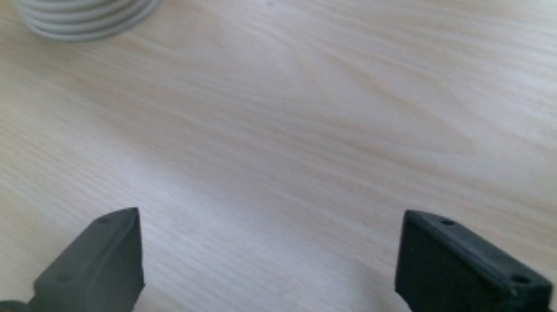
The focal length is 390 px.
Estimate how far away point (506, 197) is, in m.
0.127
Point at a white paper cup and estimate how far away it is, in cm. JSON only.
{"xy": [62, 18], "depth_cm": 16.7}
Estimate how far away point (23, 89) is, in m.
0.165
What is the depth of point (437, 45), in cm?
16.3
